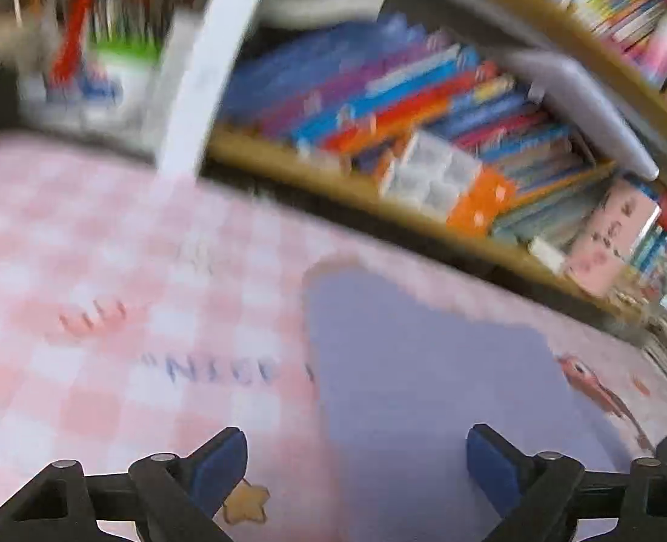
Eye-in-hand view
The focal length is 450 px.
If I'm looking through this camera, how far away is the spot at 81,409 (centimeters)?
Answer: 17.5 centimeters
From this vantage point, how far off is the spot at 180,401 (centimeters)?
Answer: 20.5 centimeters
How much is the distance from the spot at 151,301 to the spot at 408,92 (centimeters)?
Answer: 37.8 centimeters
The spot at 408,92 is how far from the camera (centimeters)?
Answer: 49.1 centimeters
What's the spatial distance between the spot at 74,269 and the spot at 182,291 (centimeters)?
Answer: 7.3 centimeters
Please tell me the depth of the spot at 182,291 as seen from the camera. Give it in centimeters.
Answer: 27.9 centimeters
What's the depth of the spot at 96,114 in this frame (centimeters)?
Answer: 43.3 centimeters
